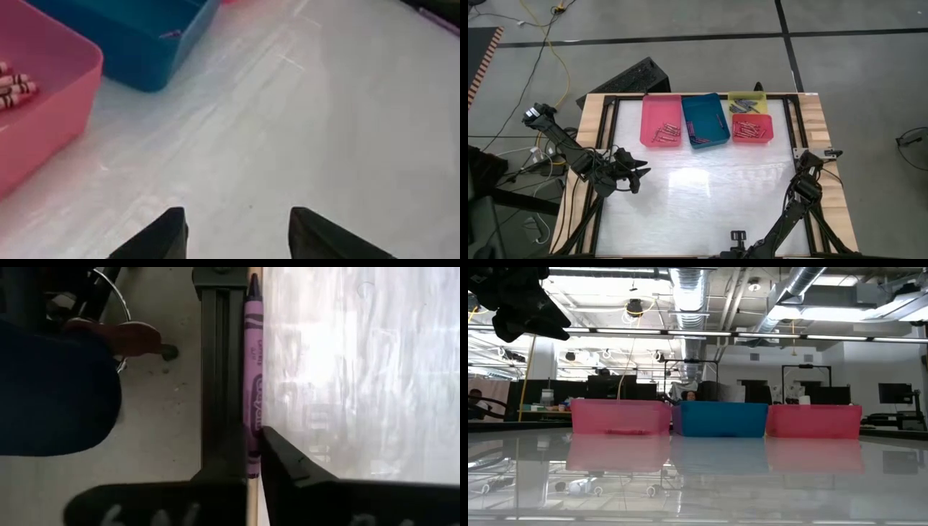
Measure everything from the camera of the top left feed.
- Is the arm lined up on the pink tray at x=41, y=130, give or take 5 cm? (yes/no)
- No
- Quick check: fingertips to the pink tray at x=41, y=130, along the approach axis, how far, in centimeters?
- 14.0 cm
